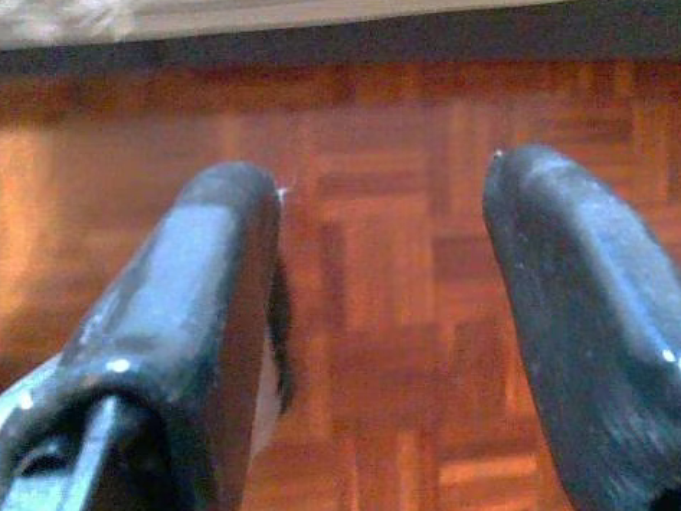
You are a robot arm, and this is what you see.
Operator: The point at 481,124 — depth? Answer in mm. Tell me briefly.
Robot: Roughly 666 mm from the viewpoint.
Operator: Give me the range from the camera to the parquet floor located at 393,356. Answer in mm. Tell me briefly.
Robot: About 699 mm from the camera.
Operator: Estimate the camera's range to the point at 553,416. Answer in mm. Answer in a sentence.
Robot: Its depth is about 71 mm.
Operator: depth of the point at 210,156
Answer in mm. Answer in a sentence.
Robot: The depth is 658 mm.
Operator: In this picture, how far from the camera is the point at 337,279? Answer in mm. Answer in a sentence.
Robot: I'd estimate 684 mm.
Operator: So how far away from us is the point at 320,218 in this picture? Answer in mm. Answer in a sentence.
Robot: The camera is 673 mm from the point at 320,218.
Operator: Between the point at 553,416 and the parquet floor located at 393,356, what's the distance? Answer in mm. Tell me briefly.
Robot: Close to 638 mm.
